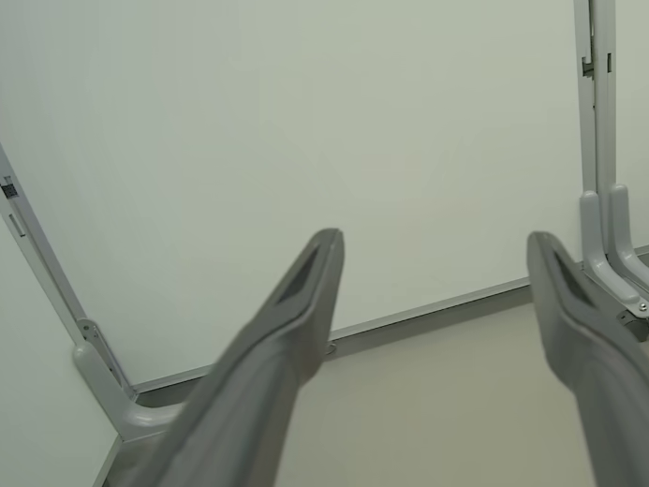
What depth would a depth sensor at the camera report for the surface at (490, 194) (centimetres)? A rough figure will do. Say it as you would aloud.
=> eighty-three centimetres
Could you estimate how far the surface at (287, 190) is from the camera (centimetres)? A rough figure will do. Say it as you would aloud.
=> eighty-two centimetres
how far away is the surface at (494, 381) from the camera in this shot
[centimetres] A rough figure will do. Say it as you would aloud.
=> seventy-nine centimetres
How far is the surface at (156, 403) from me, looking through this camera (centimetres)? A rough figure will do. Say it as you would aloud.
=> ninety-eight centimetres
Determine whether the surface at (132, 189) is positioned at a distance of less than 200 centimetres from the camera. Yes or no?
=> yes
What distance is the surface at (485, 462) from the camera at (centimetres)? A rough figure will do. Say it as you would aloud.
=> sixty-six centimetres
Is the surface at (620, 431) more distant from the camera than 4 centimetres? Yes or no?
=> yes
